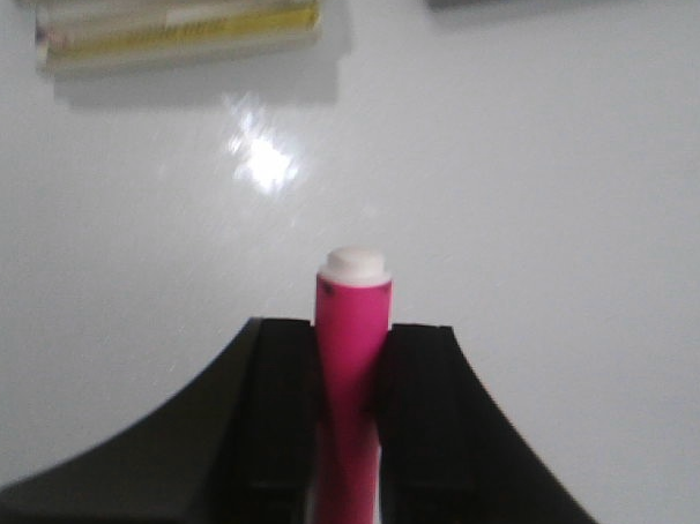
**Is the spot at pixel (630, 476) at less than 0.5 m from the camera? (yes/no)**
yes

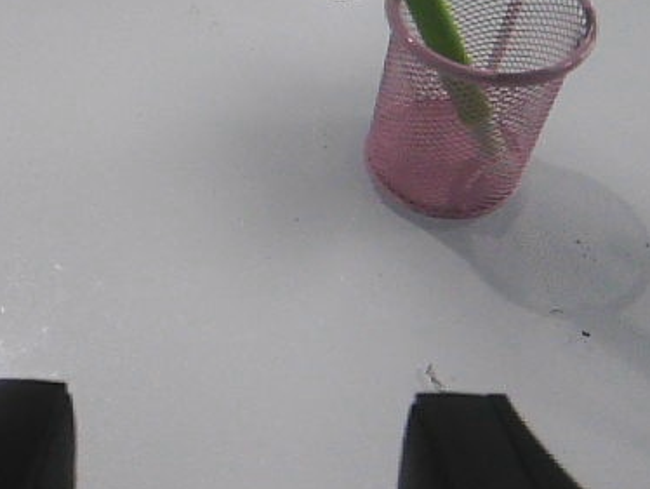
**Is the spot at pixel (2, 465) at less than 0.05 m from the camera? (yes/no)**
no

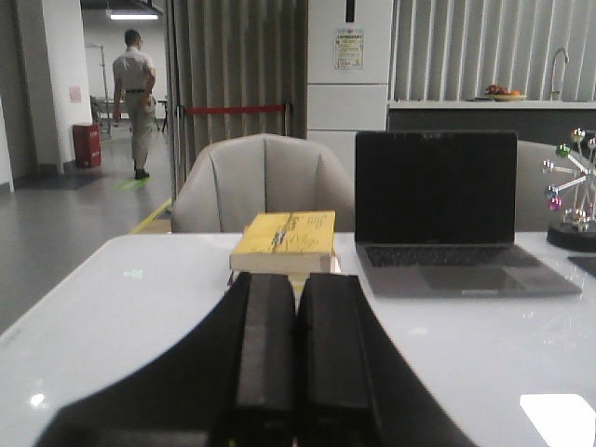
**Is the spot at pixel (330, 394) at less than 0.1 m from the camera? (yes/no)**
yes

